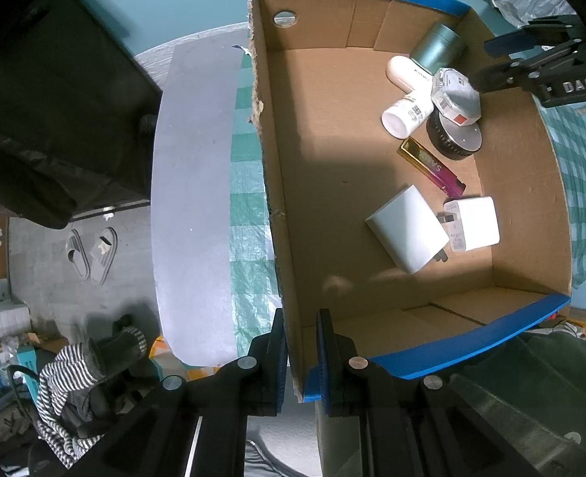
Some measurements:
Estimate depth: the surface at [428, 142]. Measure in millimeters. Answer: about 213 millimeters
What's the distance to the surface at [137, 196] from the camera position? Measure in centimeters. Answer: about 77.9 centimeters
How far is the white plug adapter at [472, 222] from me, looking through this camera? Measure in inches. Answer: about 7.1 inches
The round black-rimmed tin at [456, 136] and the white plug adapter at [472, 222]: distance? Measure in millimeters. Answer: about 85 millimeters
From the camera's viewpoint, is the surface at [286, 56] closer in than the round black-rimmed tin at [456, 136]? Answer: no
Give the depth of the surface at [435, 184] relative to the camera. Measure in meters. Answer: about 0.210 meters
